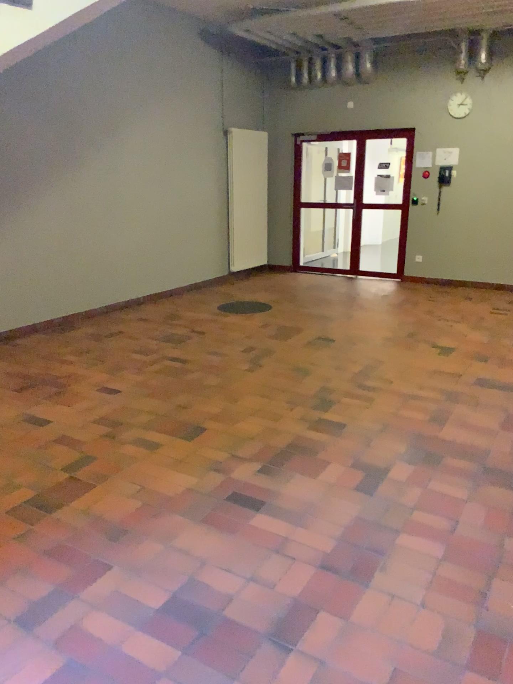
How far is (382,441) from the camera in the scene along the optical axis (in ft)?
11.0

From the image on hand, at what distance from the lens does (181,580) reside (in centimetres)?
220

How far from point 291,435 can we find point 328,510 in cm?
81

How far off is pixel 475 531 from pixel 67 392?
9.35 feet

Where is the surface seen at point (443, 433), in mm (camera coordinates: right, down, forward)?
(1150, 601, 3463)

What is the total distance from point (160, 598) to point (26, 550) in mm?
661

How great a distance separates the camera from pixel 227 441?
132 inches

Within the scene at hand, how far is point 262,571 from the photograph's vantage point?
224 centimetres

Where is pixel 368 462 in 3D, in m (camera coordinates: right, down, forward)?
(0.62, 0.70, 3.11)

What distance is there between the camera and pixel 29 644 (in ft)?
6.22

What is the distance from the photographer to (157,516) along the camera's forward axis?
8.59 feet

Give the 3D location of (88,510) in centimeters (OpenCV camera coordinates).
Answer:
(-78, 82, 265)

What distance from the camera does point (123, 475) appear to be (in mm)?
2959

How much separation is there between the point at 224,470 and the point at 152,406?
1015 millimetres

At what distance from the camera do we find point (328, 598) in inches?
82.8

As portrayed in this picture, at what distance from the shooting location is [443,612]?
2.05 metres

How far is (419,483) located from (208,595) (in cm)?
129

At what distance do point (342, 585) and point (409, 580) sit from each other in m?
0.27
